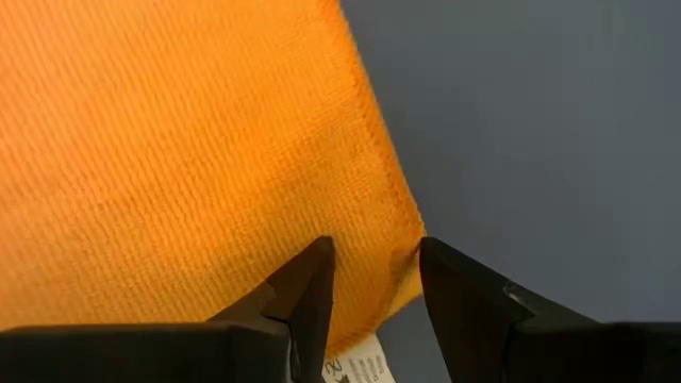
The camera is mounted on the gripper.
Prompt: Estimate how far from the lens the white tag at x=356, y=366 is. I need it in inches. Round it. Number only.
Response: 5

Prompt: When you look at this photo, can you tell me which of the two, the spot at x=504, y=234 or the spot at x=110, y=122, is positioned farther away from the camera that took it?
Response: spot at x=504, y=234

Prompt: How far away from the viewer does the spot at x=122, y=321 sit? I need it in inches. Round it. Number only.
Response: 4

